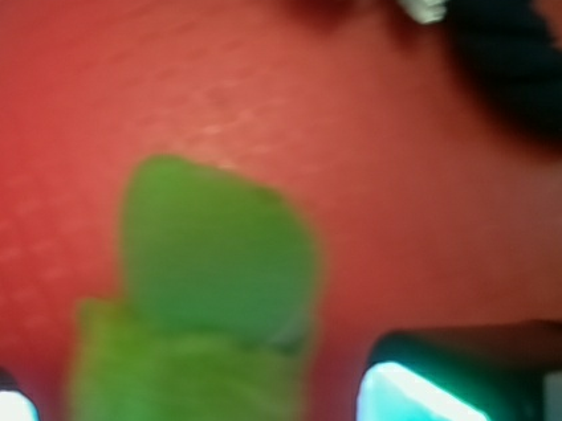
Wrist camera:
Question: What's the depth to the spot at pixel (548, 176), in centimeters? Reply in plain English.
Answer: Seen from the camera, the spot at pixel (548, 176) lies at a depth of 10.7 centimeters.

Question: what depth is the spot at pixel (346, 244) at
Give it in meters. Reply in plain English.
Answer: The depth of the spot at pixel (346, 244) is 0.099 meters.

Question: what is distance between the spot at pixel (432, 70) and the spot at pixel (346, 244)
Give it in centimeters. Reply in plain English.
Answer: A straight line from the spot at pixel (432, 70) to the spot at pixel (346, 244) would be 4.4 centimeters long.

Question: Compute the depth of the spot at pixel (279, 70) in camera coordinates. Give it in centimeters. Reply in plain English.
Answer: The spot at pixel (279, 70) lies at roughly 10.0 centimeters from the camera.

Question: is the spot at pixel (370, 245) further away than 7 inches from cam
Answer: no

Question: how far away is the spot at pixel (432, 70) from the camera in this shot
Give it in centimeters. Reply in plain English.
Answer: The estimated depth of the spot at pixel (432, 70) from the camera is 10.5 centimeters.

